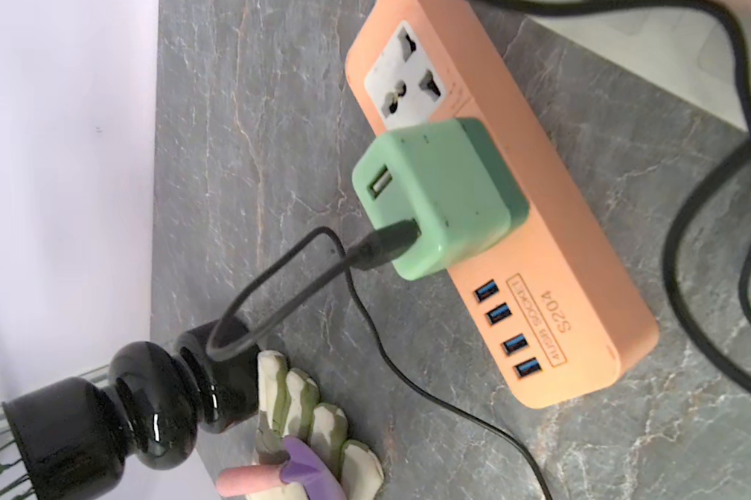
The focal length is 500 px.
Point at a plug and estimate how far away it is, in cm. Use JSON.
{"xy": [435, 178], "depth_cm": 14.8}
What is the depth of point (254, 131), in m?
0.349
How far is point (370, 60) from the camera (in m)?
0.206
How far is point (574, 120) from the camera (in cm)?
18.0
